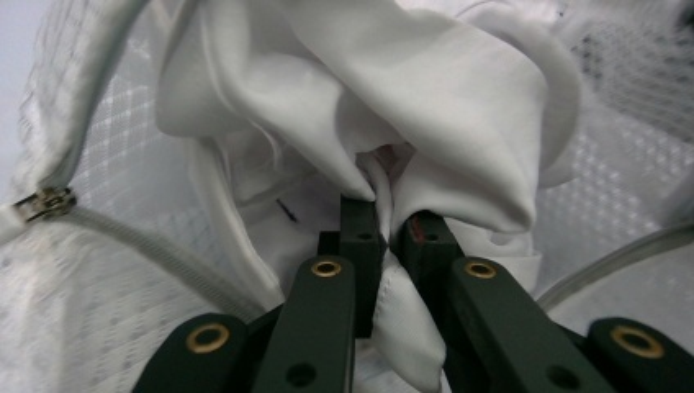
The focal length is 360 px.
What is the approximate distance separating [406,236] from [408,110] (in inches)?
1.20

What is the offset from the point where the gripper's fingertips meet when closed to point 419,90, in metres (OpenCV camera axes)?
(0.008, -0.034, -0.026)

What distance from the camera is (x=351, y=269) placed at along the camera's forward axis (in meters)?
0.068

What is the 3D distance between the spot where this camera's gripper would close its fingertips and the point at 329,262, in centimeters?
4.5

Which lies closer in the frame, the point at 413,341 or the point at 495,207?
the point at 413,341

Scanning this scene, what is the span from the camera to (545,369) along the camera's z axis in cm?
4.9

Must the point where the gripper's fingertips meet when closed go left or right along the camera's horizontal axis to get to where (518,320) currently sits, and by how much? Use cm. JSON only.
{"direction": "right", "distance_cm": 1.9}

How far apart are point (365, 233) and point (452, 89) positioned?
4.3 cm

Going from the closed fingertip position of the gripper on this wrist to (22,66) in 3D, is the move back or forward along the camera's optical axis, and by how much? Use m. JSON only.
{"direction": "forward", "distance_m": 0.101}

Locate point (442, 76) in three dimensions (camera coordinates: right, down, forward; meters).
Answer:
(0.024, -0.031, 0.090)

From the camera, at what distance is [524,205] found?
0.092m

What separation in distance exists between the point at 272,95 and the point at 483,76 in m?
0.054

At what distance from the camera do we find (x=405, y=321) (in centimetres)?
7.5

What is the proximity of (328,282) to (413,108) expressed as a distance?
46mm

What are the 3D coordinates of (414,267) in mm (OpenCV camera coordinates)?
(15, 16, 79)

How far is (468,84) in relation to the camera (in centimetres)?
9.1

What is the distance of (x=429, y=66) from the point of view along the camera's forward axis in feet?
0.294

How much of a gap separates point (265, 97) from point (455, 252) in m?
0.057

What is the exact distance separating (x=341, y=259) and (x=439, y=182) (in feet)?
0.122

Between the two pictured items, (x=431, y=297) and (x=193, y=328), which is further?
(x=431, y=297)

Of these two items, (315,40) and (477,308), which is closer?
(477,308)

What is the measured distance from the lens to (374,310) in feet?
0.262

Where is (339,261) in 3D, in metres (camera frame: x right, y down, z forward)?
(-0.002, 0.013, 0.071)

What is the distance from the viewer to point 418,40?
0.293 feet

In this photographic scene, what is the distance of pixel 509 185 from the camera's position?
0.090m
